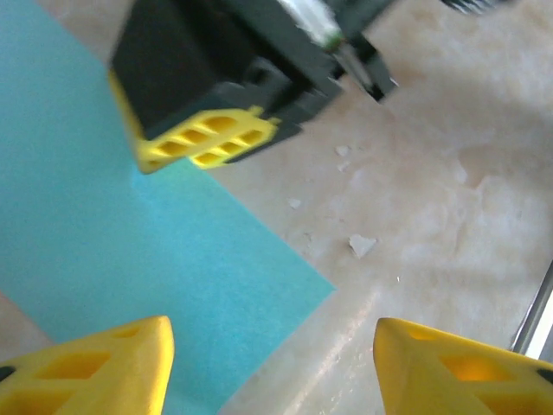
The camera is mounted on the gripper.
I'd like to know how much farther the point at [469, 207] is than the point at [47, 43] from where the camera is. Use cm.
3.7 centimetres
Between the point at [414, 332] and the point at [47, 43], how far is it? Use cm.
21.7 centimetres
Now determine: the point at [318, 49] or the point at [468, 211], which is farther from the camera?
the point at [468, 211]
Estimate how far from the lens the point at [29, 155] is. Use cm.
15.7 centimetres
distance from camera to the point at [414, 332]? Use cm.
8.2 centimetres
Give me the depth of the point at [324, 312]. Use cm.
16.9 centimetres
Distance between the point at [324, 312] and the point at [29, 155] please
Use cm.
16.0 centimetres
